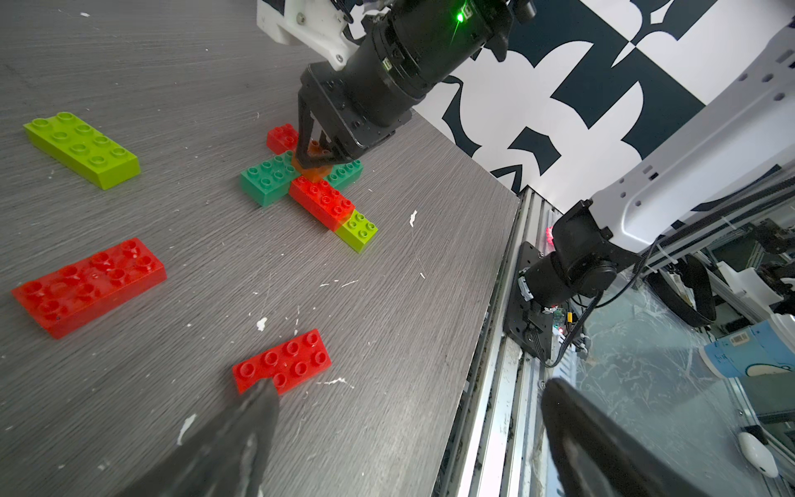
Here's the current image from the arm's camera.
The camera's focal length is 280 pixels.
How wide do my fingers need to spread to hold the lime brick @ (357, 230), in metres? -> 0.033 meters
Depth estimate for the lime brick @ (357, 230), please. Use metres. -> 0.322 meters
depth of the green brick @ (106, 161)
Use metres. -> 0.229 meters
